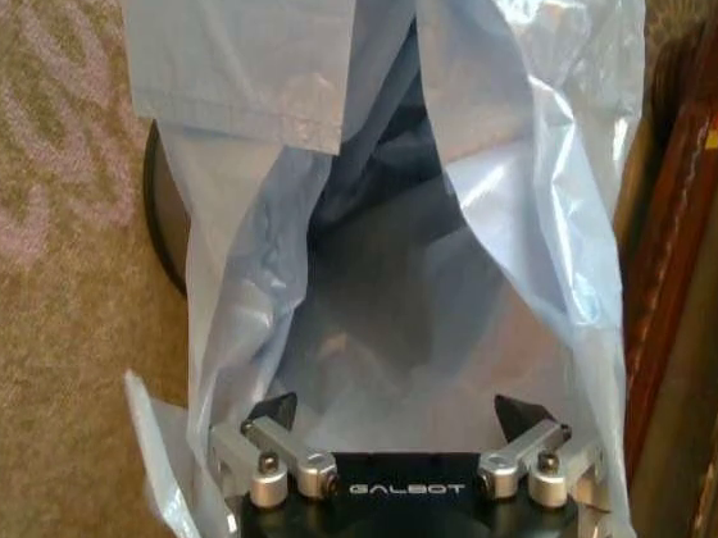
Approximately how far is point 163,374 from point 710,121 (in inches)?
34.97

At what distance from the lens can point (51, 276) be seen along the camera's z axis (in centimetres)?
37.9

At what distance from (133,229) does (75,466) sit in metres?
0.177

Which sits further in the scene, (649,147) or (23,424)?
(649,147)

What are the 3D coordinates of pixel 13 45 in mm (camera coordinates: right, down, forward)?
(-283, -138, 350)

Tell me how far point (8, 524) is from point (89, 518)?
60mm

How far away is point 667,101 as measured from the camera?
0.803 metres

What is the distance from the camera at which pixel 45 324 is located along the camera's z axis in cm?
37.9

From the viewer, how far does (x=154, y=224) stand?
40.1cm

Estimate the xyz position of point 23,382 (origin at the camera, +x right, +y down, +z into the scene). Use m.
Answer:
(-0.296, 0.075, 0.375)

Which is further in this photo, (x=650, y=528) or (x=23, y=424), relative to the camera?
(x=650, y=528)

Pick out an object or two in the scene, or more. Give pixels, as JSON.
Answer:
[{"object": "garbage bag", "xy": [381, 210]}]

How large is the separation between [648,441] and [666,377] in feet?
0.255

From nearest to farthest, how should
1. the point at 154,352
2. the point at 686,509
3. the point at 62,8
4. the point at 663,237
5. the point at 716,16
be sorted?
the point at 62,8, the point at 154,352, the point at 686,509, the point at 663,237, the point at 716,16

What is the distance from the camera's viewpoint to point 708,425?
531mm

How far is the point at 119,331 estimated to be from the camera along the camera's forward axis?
16.11 inches

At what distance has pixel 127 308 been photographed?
0.411m

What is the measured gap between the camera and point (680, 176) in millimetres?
688
